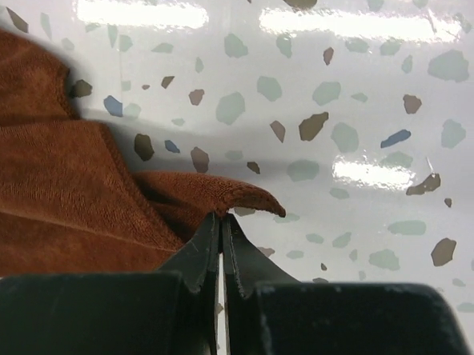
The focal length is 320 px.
(1) Along the direction of approach, how far does the brown towel located at (53, 201) lie ahead of the tips? Report lengths in metres. Leave out the unit.
Solution: 0.037
(2) Identify whether the brown towel located at (53, 201) is left or right of the gripper in the image.
Solution: left
